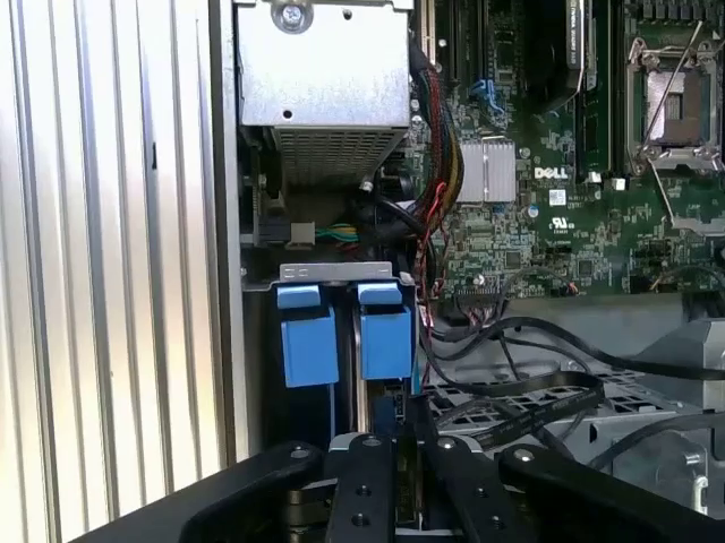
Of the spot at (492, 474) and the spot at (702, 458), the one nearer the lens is the spot at (492, 474).
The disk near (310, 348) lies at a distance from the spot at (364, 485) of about 9.2 centimeters.
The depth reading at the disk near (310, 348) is 17.5 centimeters.
